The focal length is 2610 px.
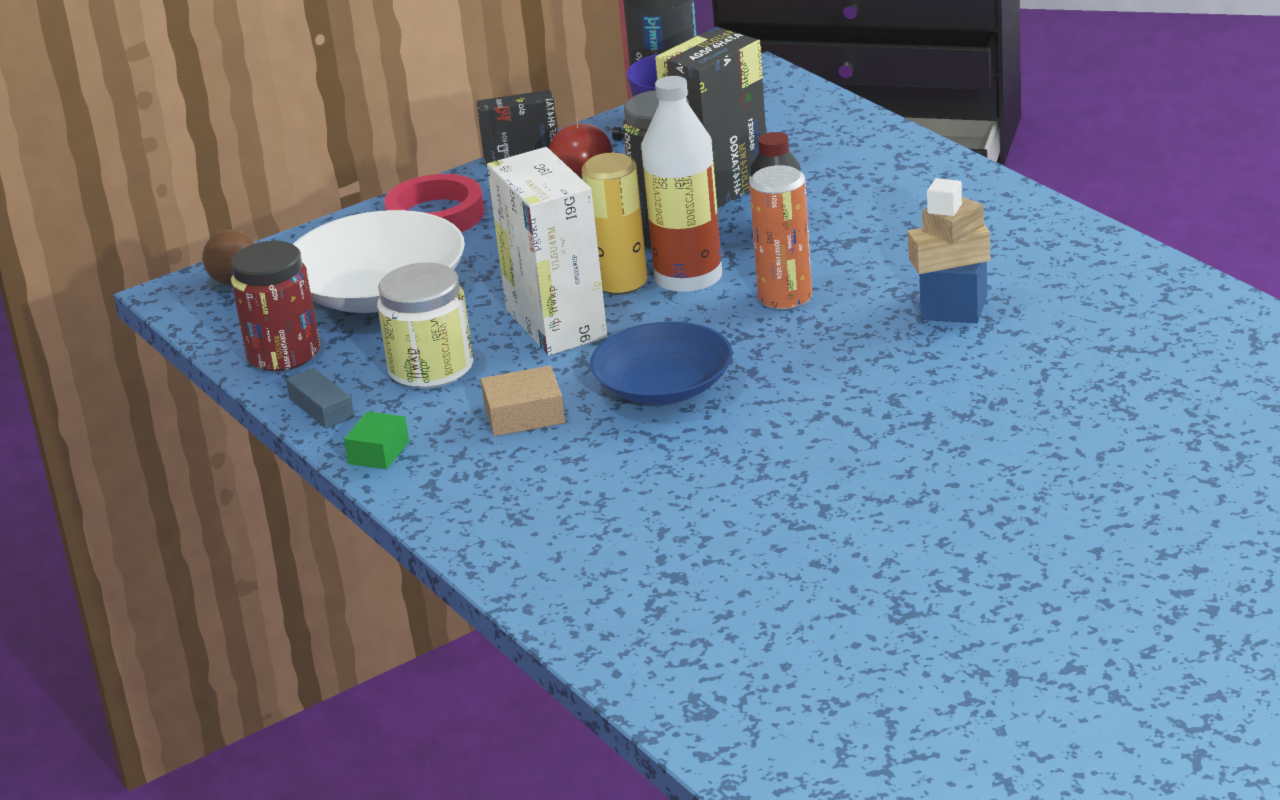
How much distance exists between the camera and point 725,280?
2.588 m

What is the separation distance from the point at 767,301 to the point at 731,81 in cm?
27.6

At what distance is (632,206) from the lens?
8.322 feet

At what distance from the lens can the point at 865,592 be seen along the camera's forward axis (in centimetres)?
212.1

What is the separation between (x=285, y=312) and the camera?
2476 mm

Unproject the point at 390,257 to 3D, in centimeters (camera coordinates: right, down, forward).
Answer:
(-25.6, -14.6, 267.6)

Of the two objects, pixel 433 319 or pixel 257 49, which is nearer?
pixel 433 319

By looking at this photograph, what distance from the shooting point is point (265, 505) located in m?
3.318

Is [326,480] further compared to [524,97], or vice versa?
[524,97]

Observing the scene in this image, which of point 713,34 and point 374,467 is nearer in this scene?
point 374,467

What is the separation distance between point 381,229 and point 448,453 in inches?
16.07

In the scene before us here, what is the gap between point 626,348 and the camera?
96.65 inches

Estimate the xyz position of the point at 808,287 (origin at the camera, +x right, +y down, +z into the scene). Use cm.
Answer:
(16.3, -10.9, 252.4)

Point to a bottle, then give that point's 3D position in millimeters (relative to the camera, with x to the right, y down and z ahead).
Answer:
[680, 193], at (39, -199, 2519)

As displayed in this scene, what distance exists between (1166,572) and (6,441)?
2496 mm

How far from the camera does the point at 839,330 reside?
2.485 m

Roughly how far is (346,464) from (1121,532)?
0.694 meters

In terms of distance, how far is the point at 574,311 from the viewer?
97.72 inches
